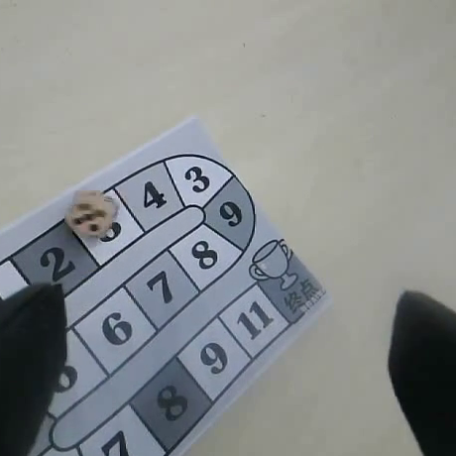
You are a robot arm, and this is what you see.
Suppose a robot must pull the die located at 90,217, not push it, so it ends up further off-centre in the image. Which side of the die located at 90,217 should the gripper hold, left or right?

left

Would rotating the camera to the right push the die located at 90,217 further from the centre of view?

yes

